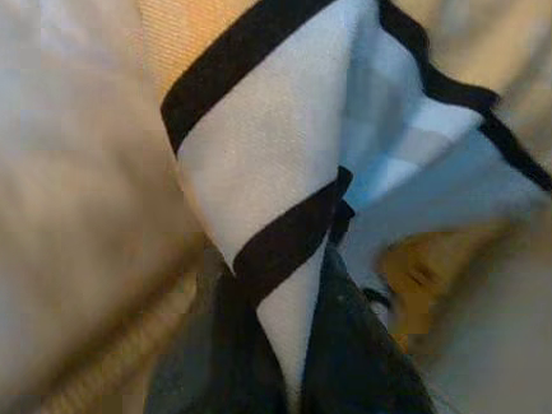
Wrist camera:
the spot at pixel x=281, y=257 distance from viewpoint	0.064 m
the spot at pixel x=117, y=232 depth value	0.143 m
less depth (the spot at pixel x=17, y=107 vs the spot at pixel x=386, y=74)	the spot at pixel x=386, y=74
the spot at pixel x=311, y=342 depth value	0.064 m
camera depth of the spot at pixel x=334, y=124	0.069 m
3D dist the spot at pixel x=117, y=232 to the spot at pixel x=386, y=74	0.087 m
